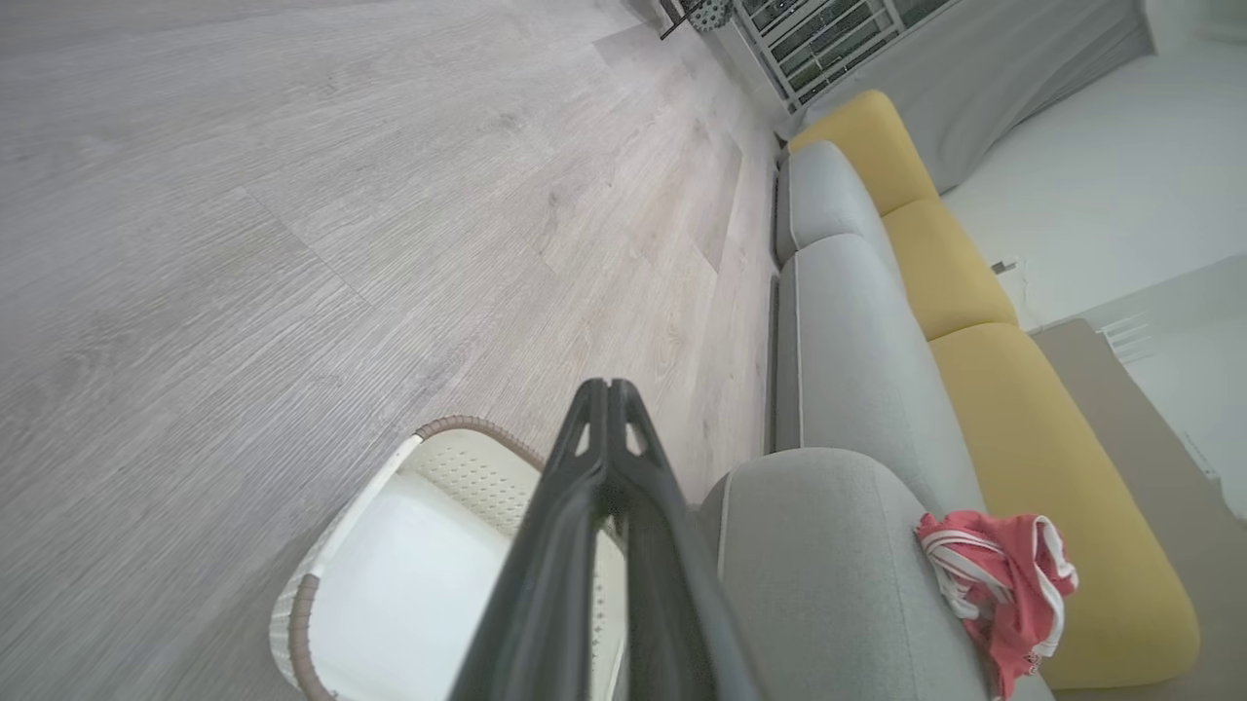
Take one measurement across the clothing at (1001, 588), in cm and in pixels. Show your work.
Physical span ~ 13.9 cm
Endpoints: (955, 612), (1066, 556)
Span in pixels = sqrt((1066 - 955)**2 + (612 - 556)**2) = 124 px
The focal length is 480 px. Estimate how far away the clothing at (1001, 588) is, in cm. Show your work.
Distance = focal length * physical span / span in pixels = 480 * 13.9 / 124 = 53.8 cm
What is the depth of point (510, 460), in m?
0.451
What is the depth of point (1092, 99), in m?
2.789
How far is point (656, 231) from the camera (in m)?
1.239
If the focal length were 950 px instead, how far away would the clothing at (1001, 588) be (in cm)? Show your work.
Distance = focal length * physical span / span in pixels = 950 * 13.9 / 124 = 106.5 cm
